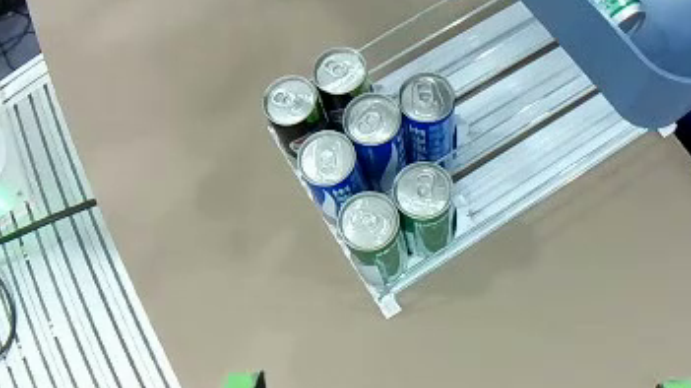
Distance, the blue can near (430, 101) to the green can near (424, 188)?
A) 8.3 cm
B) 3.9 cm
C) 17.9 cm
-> A) 8.3 cm
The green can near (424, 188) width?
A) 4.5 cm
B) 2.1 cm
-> A) 4.5 cm
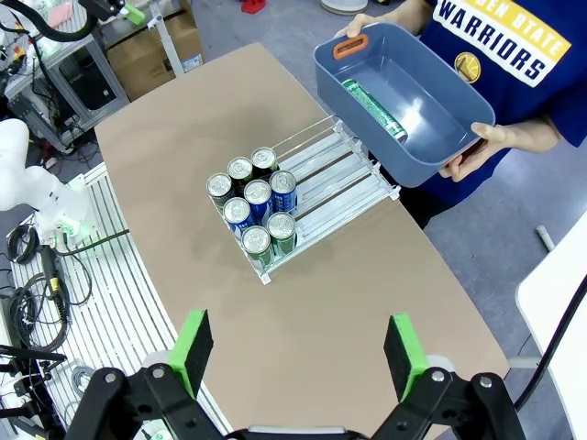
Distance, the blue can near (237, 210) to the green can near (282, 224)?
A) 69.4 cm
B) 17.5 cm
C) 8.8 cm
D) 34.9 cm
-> C) 8.8 cm
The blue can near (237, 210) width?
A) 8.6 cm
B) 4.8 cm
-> B) 4.8 cm
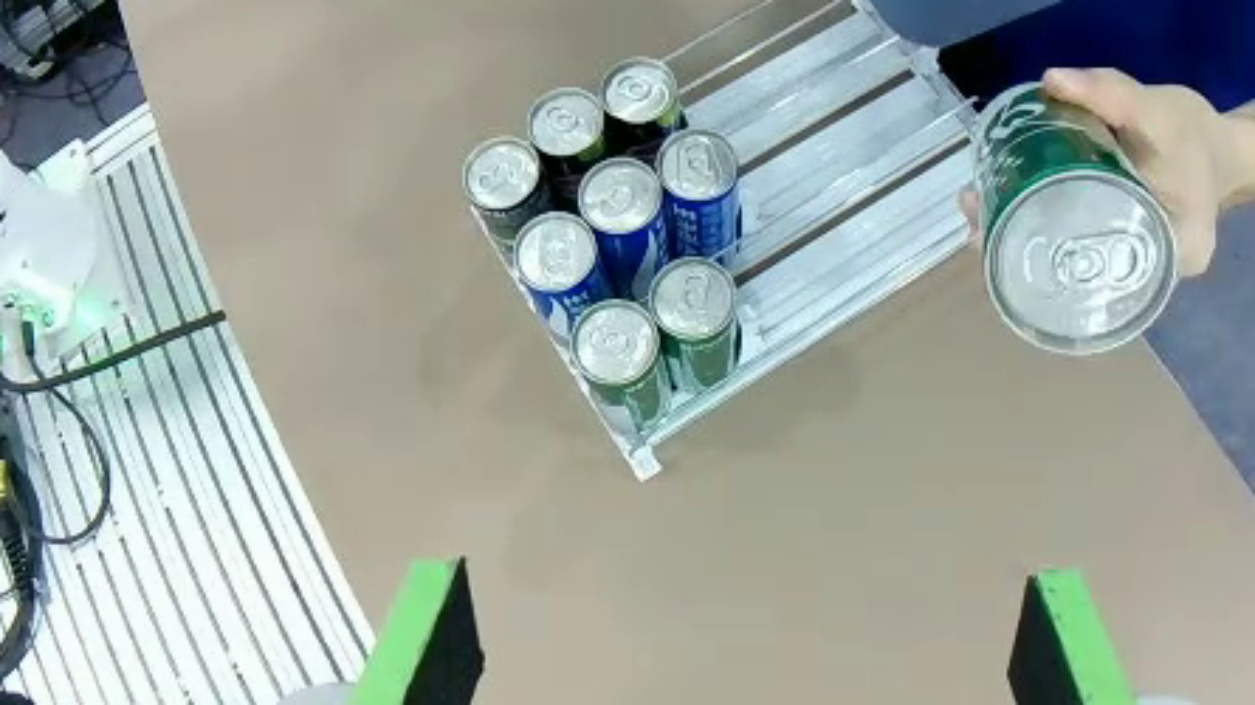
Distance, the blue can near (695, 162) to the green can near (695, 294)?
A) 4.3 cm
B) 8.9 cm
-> B) 8.9 cm
